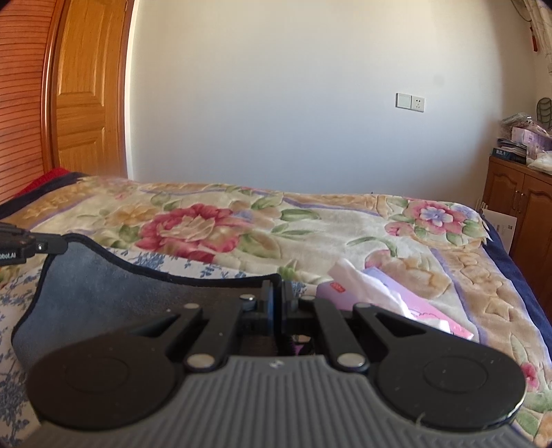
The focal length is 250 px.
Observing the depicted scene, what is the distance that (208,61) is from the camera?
4.328 ft

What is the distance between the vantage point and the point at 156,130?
5.183 ft

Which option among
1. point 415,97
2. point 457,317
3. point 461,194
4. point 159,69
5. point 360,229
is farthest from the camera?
point 159,69

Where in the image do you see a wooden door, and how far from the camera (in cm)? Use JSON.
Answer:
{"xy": [86, 97], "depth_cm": 115.1}

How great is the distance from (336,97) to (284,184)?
0.598 metres

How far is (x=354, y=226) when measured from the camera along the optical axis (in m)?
0.570

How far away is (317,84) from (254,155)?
56.3cm

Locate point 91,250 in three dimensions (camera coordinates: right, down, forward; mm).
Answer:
(-177, 24, 196)

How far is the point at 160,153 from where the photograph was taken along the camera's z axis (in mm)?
1637

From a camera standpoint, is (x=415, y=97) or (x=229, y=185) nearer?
(x=229, y=185)

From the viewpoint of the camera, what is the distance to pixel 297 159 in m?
1.442

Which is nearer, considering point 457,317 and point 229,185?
point 457,317

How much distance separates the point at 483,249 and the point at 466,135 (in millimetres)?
1060

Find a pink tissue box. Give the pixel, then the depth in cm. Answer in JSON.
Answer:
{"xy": [390, 300], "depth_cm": 18.9}

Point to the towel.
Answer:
(114, 296)

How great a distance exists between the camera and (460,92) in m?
1.036

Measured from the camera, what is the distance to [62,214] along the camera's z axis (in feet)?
1.758

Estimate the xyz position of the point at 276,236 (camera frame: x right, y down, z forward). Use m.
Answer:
(0.000, 0.021, 0.535)

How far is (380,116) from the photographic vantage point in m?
1.234

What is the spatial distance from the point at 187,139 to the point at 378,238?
1441 mm
